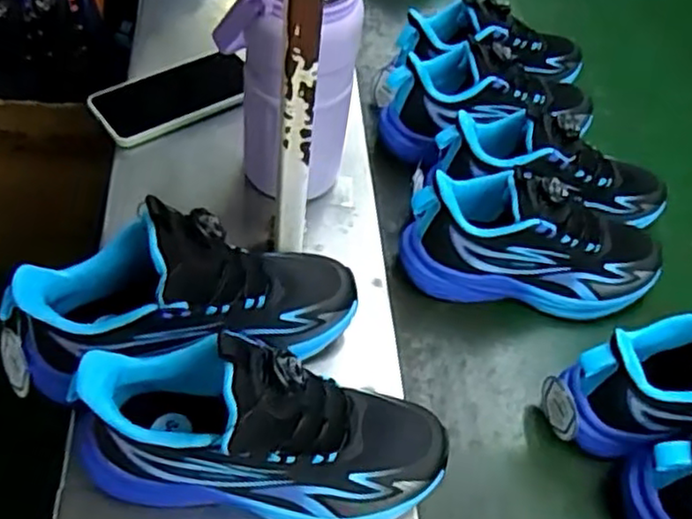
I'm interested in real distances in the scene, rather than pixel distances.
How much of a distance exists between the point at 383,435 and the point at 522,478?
13.7 centimetres

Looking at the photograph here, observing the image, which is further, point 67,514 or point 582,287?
point 582,287

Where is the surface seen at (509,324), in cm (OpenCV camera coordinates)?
(15.0, 5.9, 62.5)

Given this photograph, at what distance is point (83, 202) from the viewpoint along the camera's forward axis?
3.583 feet

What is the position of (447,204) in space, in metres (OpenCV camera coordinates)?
(0.081, -0.044, 0.545)

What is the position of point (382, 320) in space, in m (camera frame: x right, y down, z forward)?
(0.031, 0.051, 0.574)

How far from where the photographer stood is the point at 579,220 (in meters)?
0.58

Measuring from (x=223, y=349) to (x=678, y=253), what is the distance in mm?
514

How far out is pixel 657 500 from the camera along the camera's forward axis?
47.0 centimetres

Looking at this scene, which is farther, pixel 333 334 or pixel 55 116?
pixel 55 116

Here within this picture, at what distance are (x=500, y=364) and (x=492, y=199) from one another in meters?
0.14

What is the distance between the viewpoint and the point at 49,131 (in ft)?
3.36

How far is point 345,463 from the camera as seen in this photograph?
0.43m

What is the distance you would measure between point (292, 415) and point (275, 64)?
10.34 inches

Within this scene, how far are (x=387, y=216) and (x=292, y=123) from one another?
239 mm

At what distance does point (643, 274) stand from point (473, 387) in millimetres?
187

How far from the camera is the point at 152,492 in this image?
1.450ft

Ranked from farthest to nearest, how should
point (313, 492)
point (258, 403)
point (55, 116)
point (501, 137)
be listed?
point (55, 116) > point (501, 137) > point (313, 492) > point (258, 403)

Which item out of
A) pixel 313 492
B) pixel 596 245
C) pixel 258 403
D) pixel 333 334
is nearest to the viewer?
pixel 258 403

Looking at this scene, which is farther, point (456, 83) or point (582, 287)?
point (456, 83)

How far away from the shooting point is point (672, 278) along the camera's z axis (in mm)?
675

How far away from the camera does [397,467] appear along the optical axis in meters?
0.44

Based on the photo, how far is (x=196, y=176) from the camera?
678mm
